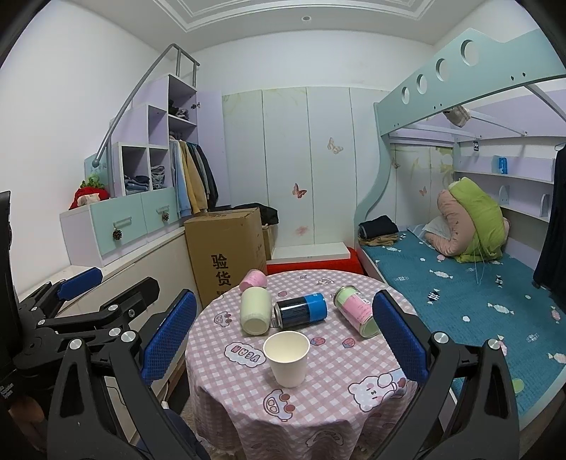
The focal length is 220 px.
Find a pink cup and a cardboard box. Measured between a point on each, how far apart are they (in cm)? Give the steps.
Pink cup: at (256, 278), depth ≈ 63.6 cm
Cardboard box: at (268, 229), depth ≈ 175.6 cm
Offset in the image plane ≈ 15.7 cm
Depth offset = 175.6 - 63.6 = 112.0 cm
Straight-line distance = √(offset in the image plane² + depth offset²) = √(15.7² + 112.0²) = 113.1 cm
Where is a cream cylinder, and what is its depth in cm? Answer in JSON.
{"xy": [254, 302], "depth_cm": 47.2}
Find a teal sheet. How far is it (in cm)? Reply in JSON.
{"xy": [449, 297], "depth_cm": 83.1}
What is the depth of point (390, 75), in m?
1.539
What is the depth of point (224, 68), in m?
1.643
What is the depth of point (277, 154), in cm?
183.1
